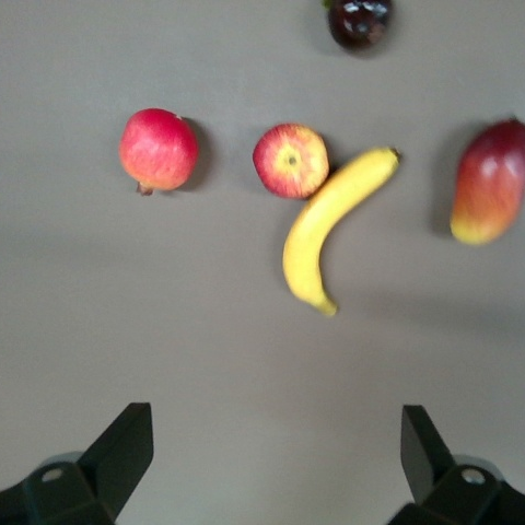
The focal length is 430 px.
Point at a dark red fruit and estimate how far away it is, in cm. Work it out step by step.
Pixel: (359, 22)
Edge pixels: (328, 25), (387, 25)
Size in pixels = 387 - 328 = 59 px
Real size: about 5.4 cm
Depth = focal length * real size / size in pixels = 430 * 5.4 / 59 = 39.4 cm
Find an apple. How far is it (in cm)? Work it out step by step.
Pixel: (291, 159)
Edge pixels: (264, 133), (318, 187)
Size in pixels = sqrt((318 - 264)^2 + (187 - 133)^2) = 76 px
Real size: about 7.2 cm
Depth = focal length * real size / size in pixels = 430 * 7.2 / 76 = 40.7 cm
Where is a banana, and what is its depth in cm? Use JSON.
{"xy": [354, 181], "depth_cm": 41.9}
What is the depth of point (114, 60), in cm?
45.1
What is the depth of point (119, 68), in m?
0.452
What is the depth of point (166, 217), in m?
0.487
